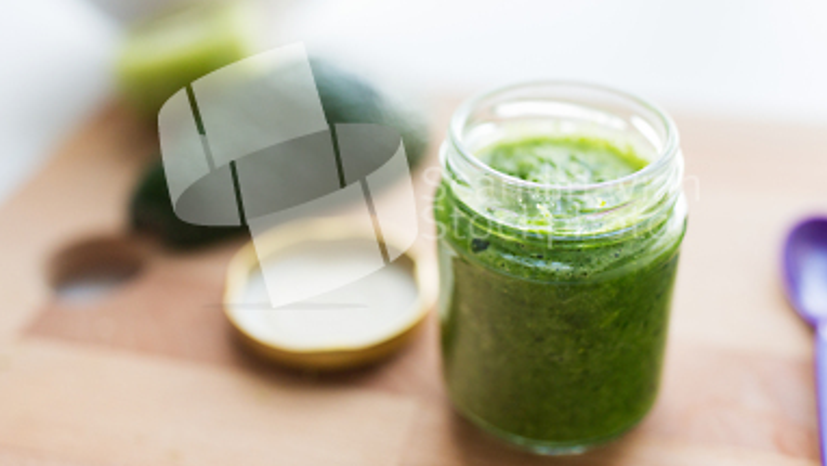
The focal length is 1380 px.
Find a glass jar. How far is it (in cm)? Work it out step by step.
Location: (557, 269)
Edges: (548, 451), (566, 83)
Size in pixels = √((566 - 548)² + (451 - 83)²) = 368 px
True size ≈ 9.6 cm
Distance from the camera = focal length × true size / size in pixels = 1380 × 9.6 / 368 = 36.0 cm
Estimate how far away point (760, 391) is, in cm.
39.5
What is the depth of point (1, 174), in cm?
49.0
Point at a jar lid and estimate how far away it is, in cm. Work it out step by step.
Location: (336, 311)
Edges: (224, 298), (436, 295)
Size in pixels = √((436 - 224)² + (298 - 295)²) = 212 px
True size ≈ 6.4 cm
Distance from the camera = focal length × true size / size in pixels = 1380 × 6.4 / 212 = 41.7 cm
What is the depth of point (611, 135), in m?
0.39
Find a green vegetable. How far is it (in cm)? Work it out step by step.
Location: (336, 111)
Edges: (133, 226), (395, 100)
Size in pixels = √((395 - 133)² + (226 - 100)²) = 291 px
True size ≈ 9.7 cm
Distance from the camera = focal length × true size / size in pixels = 1380 × 9.7 / 291 = 46.0 cm
